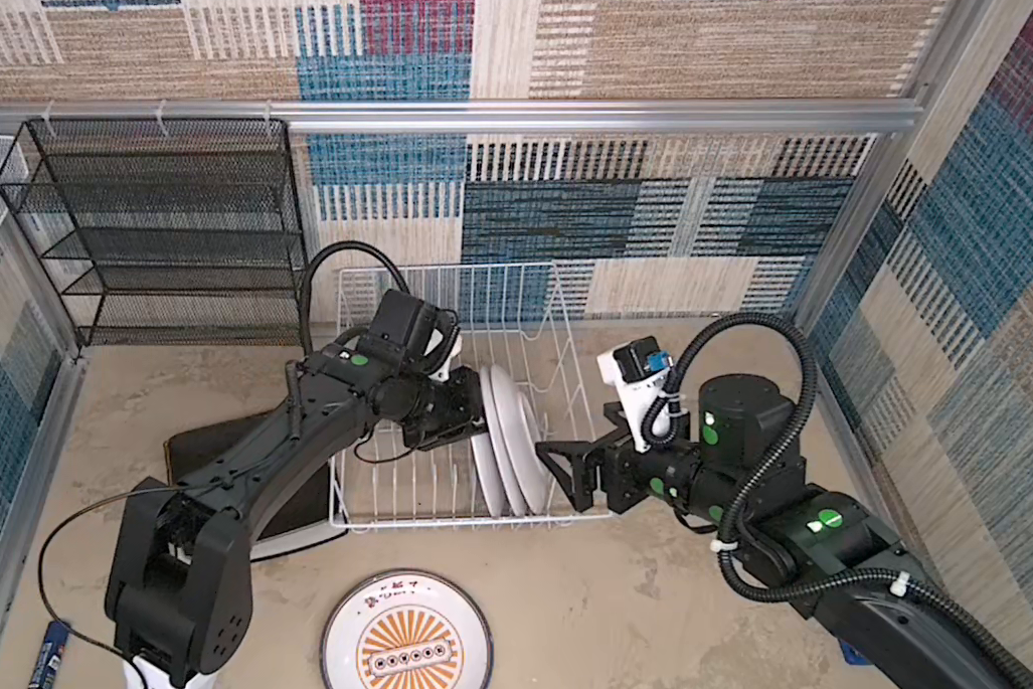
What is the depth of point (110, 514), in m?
1.024
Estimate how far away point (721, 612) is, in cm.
92.6
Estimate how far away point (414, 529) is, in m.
0.973
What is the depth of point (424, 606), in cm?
91.5
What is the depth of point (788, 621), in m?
0.920
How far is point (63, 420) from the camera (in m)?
1.157
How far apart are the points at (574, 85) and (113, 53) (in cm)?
56.3
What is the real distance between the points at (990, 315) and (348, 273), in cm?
82.5
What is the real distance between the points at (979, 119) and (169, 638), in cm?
101.4
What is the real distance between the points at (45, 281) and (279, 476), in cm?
75.8
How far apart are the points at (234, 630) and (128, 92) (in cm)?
70.2
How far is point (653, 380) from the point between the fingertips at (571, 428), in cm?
13.5
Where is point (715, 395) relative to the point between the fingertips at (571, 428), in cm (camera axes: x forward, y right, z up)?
-18.1, 7.0, 3.1
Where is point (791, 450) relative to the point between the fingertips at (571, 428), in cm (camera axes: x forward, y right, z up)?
-20.0, 11.7, -0.8
